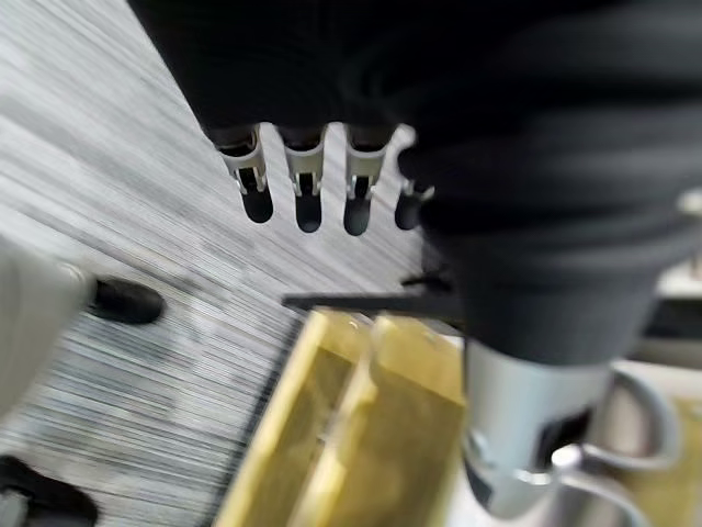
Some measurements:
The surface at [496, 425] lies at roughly 63 mm from the camera.
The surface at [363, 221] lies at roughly 176 mm from the camera.
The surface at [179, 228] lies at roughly 591 mm from the camera.
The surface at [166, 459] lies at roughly 578 mm from the camera.
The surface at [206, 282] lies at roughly 613 mm from the camera.
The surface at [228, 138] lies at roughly 117 mm from the camera.
